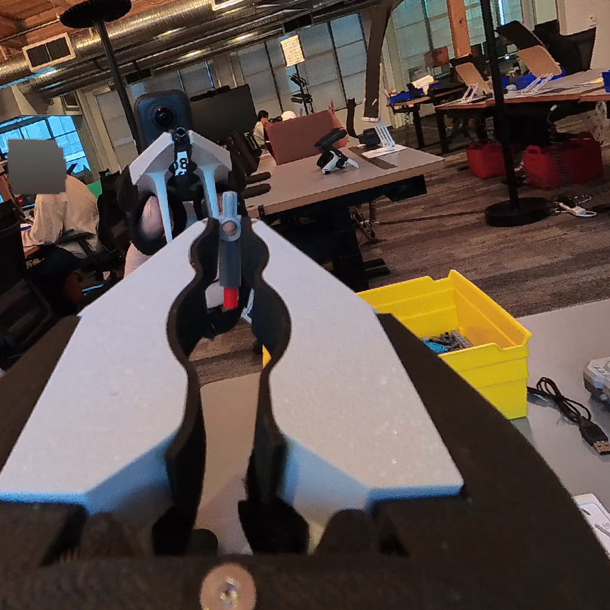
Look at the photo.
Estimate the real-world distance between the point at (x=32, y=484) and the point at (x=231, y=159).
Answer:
about 259 mm
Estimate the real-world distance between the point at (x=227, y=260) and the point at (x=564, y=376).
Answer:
about 574 mm
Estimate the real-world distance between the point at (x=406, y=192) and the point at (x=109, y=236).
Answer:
about 2436 mm
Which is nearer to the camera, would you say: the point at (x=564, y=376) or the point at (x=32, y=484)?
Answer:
the point at (x=32, y=484)
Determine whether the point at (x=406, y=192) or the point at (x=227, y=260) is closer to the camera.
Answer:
the point at (x=227, y=260)
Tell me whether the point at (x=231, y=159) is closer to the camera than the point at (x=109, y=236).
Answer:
yes
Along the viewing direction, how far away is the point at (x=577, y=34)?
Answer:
about 4284 mm
